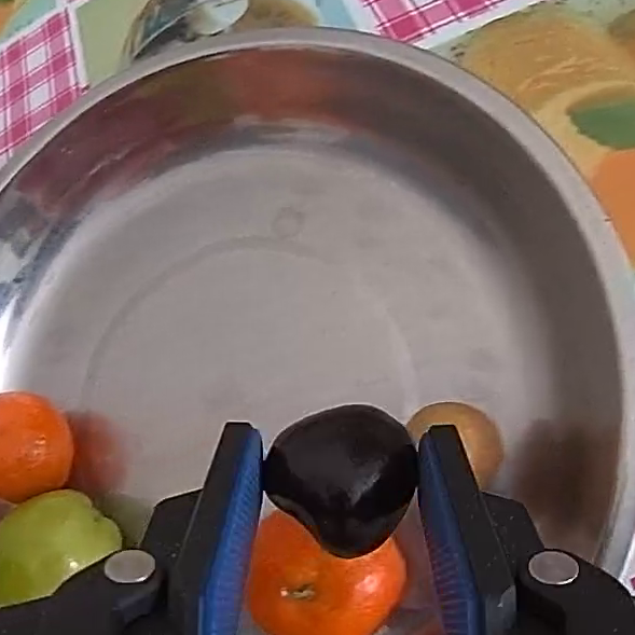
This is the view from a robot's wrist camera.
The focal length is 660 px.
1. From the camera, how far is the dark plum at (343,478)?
11 centimeters
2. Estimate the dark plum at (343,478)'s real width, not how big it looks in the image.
3 centimeters
